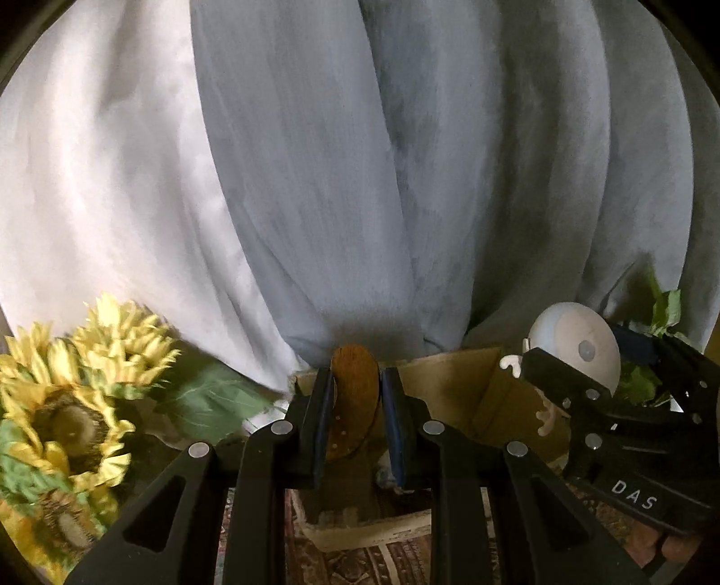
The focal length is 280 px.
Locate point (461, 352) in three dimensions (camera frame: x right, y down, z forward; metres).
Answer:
(0.105, 0.047, 0.263)

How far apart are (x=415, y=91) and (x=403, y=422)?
18.1cm

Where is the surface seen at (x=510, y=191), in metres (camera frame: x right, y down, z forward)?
(0.131, -0.098, 0.195)

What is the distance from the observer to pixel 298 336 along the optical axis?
304mm

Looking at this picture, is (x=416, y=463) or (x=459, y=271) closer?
(x=416, y=463)

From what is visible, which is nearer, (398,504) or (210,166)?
(210,166)

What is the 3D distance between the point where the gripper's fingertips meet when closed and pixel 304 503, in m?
0.101

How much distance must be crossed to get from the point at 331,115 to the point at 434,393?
0.276 meters

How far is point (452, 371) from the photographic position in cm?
27.2

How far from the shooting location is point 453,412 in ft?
1.035

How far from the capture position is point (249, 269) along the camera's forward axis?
26.3 centimetres

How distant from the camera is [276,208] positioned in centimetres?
17.3

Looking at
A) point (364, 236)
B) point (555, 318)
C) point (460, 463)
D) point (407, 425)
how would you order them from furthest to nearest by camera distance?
point (364, 236)
point (555, 318)
point (407, 425)
point (460, 463)

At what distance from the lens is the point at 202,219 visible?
0.209 m

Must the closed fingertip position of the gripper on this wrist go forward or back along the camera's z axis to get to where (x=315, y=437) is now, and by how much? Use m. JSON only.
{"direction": "back", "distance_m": 0.054}

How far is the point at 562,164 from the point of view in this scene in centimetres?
13.6

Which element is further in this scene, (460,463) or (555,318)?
(555,318)

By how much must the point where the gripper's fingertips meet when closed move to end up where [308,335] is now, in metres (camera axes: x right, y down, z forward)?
(-0.054, -0.003, 0.168)

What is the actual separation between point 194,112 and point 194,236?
11.9 centimetres

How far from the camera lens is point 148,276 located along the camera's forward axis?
0.164m

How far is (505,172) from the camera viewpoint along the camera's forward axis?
18.8cm

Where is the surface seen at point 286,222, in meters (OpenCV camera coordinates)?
(-0.048, -0.056, 0.176)

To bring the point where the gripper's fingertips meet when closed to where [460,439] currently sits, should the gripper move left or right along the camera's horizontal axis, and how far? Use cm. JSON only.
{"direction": "right", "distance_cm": 3.1}

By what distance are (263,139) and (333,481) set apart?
1.107ft

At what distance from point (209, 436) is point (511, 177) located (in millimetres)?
321

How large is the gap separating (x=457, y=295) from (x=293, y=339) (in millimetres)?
185

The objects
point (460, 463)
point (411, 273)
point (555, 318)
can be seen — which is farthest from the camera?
point (411, 273)
